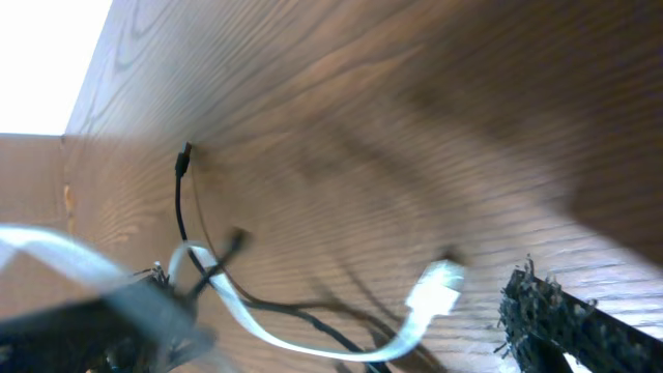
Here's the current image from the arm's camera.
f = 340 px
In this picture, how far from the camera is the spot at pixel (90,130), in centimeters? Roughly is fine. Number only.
64
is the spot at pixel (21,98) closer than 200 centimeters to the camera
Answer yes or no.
Yes.
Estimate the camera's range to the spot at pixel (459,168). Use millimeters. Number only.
150
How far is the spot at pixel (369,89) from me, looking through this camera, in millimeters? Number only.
182
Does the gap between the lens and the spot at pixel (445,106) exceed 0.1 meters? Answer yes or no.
Yes.
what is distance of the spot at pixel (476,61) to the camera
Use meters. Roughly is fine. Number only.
0.14
